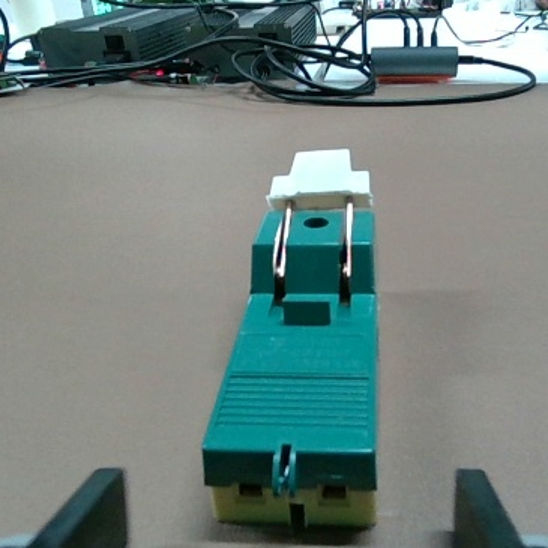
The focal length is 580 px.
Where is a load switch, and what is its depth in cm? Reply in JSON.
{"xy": [295, 400], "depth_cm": 15.5}
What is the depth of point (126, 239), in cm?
31.1
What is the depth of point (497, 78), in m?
0.610
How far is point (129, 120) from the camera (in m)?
0.516
